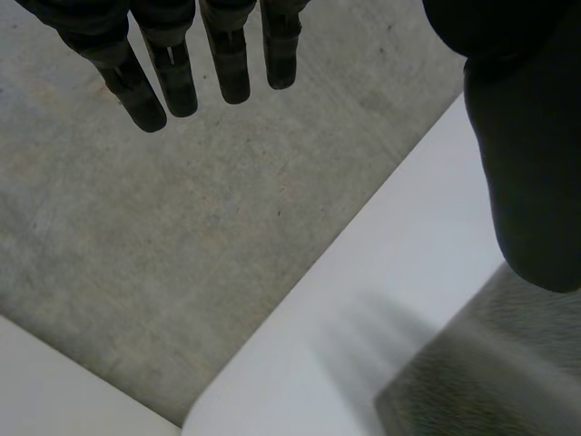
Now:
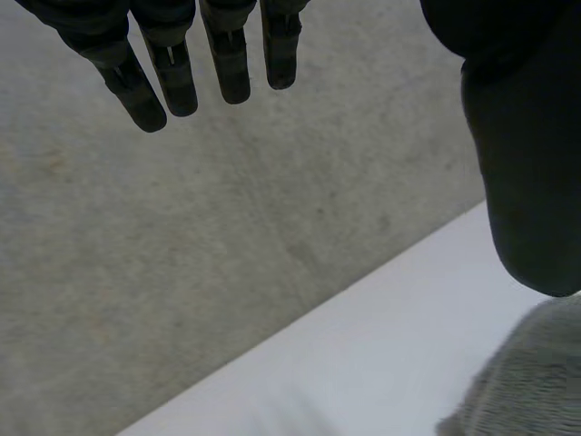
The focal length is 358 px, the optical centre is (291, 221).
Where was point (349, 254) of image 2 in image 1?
[425, 90]
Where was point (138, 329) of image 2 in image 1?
[244, 228]
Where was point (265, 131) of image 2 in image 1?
out of view
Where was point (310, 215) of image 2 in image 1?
[372, 59]
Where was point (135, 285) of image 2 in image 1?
[226, 187]
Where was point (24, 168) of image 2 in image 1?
[74, 104]
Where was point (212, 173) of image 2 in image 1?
[257, 46]
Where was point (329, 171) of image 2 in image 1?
[379, 0]
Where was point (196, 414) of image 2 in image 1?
[332, 282]
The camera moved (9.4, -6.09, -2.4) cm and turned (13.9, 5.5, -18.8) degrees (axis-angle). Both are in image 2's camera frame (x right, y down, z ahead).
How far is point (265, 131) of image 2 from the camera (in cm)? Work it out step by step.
Same point in image 1: out of view, so can't triangulate
Estimated depth: about 63.0 cm
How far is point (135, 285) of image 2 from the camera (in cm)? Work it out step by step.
Same point in image 1: (226, 187)
Lens distortion: small
Without the rotation = (226, 187) rotated by (-13.9, -5.5, 18.8) degrees = (191, 248)
Disparity in x = 191 - 135 = 56 px
Pixels from centre = 191 - 291 = -100 px
Depth = (focal length * move right - pixels from centre * move ahead) / disparity = (358 * 9.4 - (-100) * (-2.4)) / 56 = (3365.2 - 240) / 56 = 3125.2 / 56 = 55.8 cm
